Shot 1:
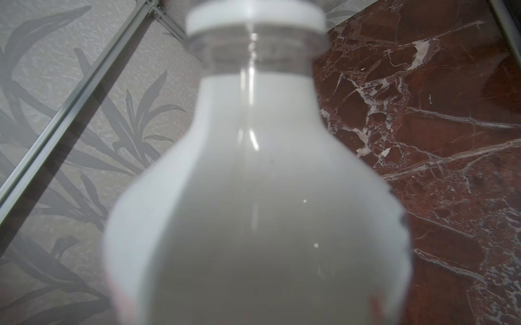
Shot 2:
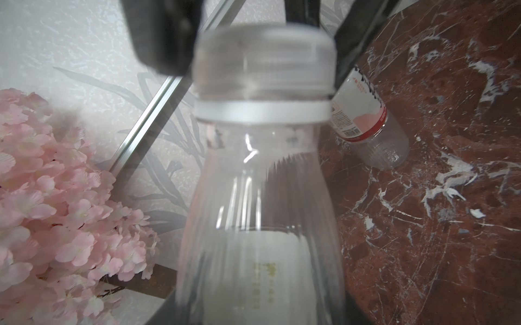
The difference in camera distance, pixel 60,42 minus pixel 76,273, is sixteen centimetres.
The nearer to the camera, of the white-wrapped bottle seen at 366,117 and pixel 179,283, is pixel 179,283.
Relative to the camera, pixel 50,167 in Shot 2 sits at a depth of twenty-eight centimetres.
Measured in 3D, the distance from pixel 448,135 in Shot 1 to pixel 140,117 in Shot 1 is seventy-three centimetres.
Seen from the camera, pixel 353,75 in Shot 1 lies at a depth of forty-one centimetres.
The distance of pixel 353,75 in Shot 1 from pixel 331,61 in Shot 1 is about nine centimetres.
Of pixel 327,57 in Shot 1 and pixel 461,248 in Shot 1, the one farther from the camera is pixel 327,57 in Shot 1.
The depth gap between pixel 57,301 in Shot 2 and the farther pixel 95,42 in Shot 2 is nineteen centimetres.
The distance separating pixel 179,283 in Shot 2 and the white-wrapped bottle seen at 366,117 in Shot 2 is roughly twenty-seven centimetres.
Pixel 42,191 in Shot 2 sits twenty-five centimetres from the camera.
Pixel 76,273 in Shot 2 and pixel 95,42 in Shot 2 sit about forty-eight centimetres from each other.
